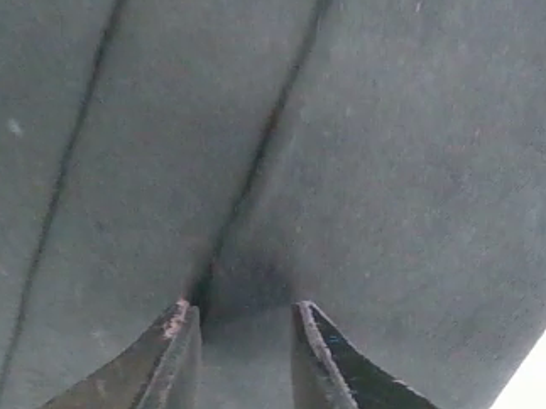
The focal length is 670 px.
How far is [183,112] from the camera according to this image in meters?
0.131

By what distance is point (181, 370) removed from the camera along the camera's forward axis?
0.109m

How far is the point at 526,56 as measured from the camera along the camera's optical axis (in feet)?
0.450

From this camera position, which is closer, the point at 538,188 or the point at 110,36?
the point at 110,36

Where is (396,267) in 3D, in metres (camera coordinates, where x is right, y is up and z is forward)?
(0.029, -0.015, 0.158)

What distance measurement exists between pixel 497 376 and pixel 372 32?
11.0 centimetres

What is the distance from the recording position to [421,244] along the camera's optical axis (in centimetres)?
15.6

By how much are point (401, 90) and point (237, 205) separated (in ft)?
0.136

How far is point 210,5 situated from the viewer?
4.78 inches

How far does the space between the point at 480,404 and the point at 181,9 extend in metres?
0.141

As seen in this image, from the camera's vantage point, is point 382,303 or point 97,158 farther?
point 382,303

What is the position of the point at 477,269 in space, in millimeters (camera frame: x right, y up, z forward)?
(50, -16, 164)

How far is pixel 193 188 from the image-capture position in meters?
0.141

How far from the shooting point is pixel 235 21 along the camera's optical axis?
0.124 m

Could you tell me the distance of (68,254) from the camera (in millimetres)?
145

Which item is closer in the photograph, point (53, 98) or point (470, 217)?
point (53, 98)

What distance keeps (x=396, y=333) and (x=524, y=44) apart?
76 millimetres

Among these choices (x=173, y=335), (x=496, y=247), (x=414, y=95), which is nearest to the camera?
(x=173, y=335)

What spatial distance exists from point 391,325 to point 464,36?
0.073 metres

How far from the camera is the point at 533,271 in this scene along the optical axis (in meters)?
0.170

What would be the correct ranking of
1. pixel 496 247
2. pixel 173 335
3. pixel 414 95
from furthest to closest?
pixel 496 247, pixel 414 95, pixel 173 335

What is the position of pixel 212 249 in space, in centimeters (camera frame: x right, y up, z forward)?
(-1.4, -1.0, 15.0)
